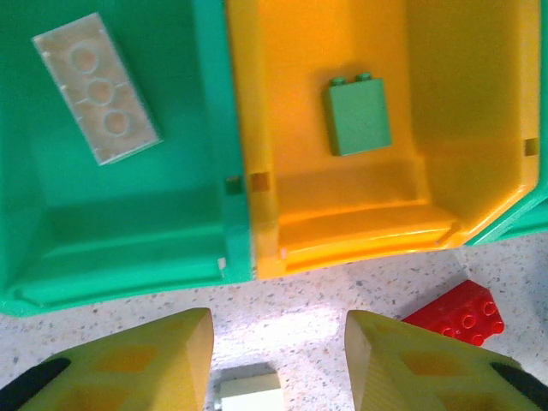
Question: If the photo were rotated 90 degrees counterclockwise, would the green brick seen at (357,114) appear below or above the pale brick seen at (248,392)?
Answer: above

Question: Which sideways nudge to the green brick seen at (357,114) is the risky one with the cream brick seen at (96,101) nearby, left or right from the camera's view?
Answer: left

Question: If I stand where the camera is, which way do I move my hand to go from the cream brick seen at (96,101) to the pale brick seen at (248,392), left or right?
Answer: right

